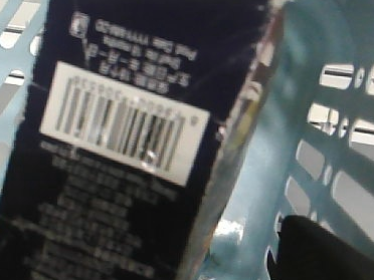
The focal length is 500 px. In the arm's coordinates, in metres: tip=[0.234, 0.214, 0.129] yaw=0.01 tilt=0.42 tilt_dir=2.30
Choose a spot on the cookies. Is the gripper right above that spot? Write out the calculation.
Cookies: pixel (131, 178)
Going straight down, the gripper lands at: (120, 255)
Offset right in the image ≈ 0.006 m
Offset up in the image ≈ 0.022 m
Image right, in the arm's axes = (cos(yaw), sin(yaw)) = (cos(0.01), sin(0.01)) = (1.000, 0.010)
Image up, in the arm's axes = (-sin(yaw), cos(yaw)) = (-0.010, 1.000)
Move = offset right × image right + offset up × image up = 0.006 × (1.000, 0.010) + 0.022 × (-0.010, 1.000) = (0.006, 0.022) m
Goal = tip + move = (0.234, 0.214) + (0.006, 0.022) = (0.240, 0.236) m
Distance to move = √(0.006² + 0.022²) = 0.023 m
Lined up (within 0.02 m)? 0.023 ≥ 0.02, so no
